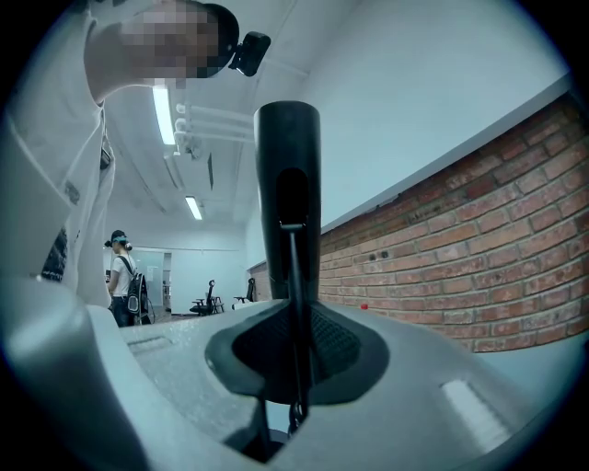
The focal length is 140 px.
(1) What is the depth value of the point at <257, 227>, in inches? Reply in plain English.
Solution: The range from the camera to the point at <257, 227> is 100.7 in.
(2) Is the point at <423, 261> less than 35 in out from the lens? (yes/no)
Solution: Yes
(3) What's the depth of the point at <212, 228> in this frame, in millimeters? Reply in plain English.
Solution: From where the picture was taken, the point at <212, 228> is about 3589 mm away.
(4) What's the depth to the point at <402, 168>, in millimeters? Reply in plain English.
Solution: From the lens, the point at <402, 168> is about 400 mm away.
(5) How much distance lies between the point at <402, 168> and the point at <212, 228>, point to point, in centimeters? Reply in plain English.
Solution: The segment joining the point at <402, 168> and the point at <212, 228> has a length of 424.9 cm.
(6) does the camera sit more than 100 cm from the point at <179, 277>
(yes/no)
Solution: Yes
